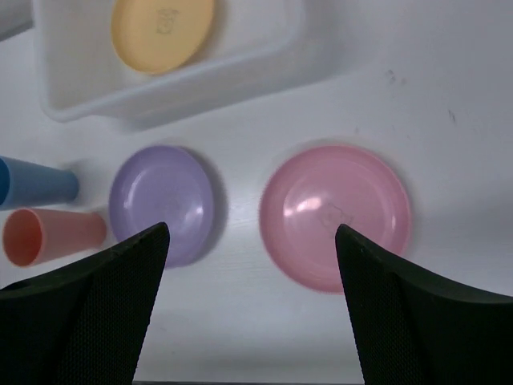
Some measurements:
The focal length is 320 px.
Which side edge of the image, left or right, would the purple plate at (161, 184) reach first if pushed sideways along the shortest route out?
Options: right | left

left

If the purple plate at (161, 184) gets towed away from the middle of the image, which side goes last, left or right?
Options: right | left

right

